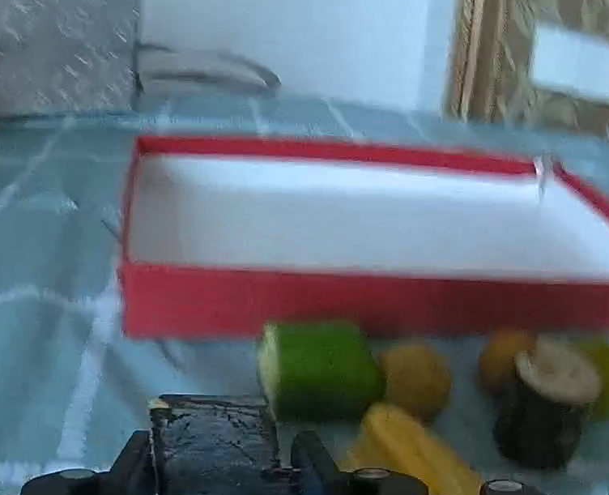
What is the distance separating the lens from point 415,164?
0.43 m

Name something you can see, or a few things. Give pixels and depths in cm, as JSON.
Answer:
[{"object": "empty red tray", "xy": [399, 304], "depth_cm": 24.9}, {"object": "dark upright chunk", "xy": [547, 408], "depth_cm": 18.6}]

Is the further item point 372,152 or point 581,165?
point 581,165

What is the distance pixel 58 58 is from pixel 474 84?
555mm

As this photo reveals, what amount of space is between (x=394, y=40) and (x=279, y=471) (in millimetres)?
836

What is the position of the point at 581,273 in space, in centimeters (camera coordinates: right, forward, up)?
(17.5, 35.3, -1.3)

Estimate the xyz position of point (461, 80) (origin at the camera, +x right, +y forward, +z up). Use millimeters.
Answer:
(222, 808, 233)

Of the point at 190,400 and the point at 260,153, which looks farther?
the point at 260,153

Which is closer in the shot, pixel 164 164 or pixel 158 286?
pixel 158 286

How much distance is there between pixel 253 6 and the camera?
2.674 ft

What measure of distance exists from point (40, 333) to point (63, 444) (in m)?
0.07

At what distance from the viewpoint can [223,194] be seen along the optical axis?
1.270ft

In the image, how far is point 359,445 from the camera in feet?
0.56

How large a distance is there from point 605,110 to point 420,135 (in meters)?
0.46

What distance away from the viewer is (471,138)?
64.8 cm

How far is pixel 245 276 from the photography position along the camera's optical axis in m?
0.23

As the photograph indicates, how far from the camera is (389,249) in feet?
1.13

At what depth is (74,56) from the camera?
20.52 inches
